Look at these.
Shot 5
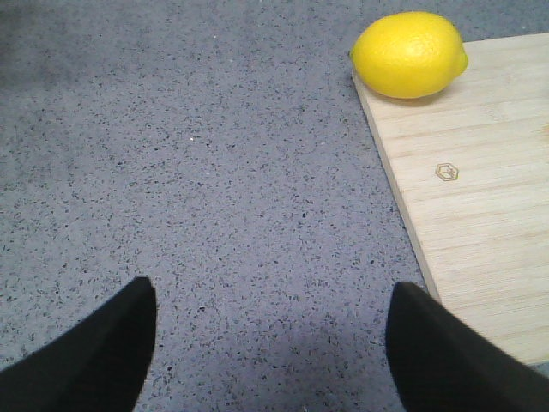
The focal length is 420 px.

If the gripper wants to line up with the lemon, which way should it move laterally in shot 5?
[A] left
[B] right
[B] right
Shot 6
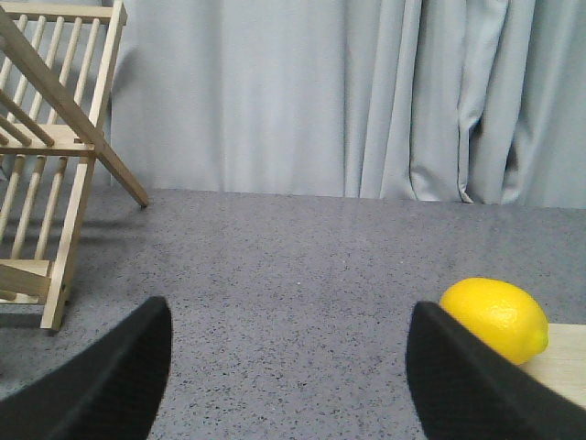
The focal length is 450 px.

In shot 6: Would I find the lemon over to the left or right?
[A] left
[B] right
[B] right
